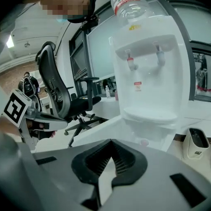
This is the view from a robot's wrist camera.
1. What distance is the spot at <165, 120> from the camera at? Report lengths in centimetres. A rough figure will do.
That's 16 centimetres.
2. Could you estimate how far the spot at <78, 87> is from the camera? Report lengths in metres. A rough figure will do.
About 1.99 metres.
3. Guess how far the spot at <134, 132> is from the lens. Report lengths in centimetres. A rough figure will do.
The camera is 40 centimetres from the spot at <134, 132>.
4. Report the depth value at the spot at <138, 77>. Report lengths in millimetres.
Estimated at 225 millimetres.
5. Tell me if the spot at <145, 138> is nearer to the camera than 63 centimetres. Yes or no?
Yes
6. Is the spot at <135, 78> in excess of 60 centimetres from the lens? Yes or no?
No
